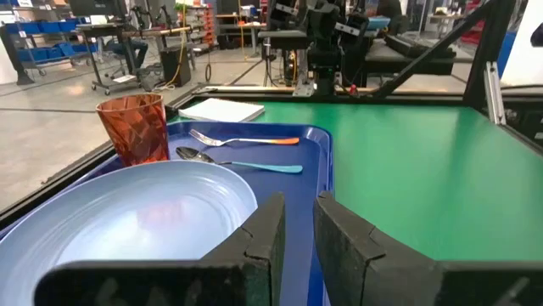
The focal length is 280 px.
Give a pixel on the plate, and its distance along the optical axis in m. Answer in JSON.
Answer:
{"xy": [145, 222], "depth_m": 0.337}

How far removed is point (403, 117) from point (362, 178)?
0.334m

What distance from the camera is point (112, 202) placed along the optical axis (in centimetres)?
36.0

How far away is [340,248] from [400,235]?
28.3cm

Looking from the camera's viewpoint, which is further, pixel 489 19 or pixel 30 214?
pixel 489 19

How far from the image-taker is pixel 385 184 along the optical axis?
1.353ft

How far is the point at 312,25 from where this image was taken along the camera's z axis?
49.6 cm

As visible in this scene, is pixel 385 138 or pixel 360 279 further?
pixel 385 138

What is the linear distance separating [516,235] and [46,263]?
20.05 inches

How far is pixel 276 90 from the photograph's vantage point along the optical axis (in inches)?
36.01

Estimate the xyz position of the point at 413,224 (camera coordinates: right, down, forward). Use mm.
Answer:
(170, 84, 331)

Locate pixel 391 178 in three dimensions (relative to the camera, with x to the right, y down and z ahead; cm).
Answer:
(18.5, 3.5, 43.0)

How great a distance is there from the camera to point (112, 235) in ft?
1.036

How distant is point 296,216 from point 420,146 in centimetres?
32.9

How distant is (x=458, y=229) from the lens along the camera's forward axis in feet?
1.057

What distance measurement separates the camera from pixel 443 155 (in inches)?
19.39

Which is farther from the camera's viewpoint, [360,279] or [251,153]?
[251,153]

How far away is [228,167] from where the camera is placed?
467 millimetres
